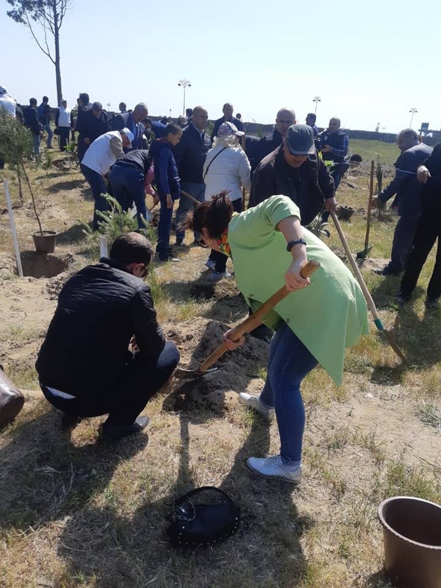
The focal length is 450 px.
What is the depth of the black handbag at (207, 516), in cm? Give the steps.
Endpoints: (168, 518), (240, 518)
True size ≈ 35.0 cm
Apparent size = 240 - 168 = 72 px
Distance from the camera = focal length * true size / apparent size = 450 * 35.0 / 72 = 218.8 cm
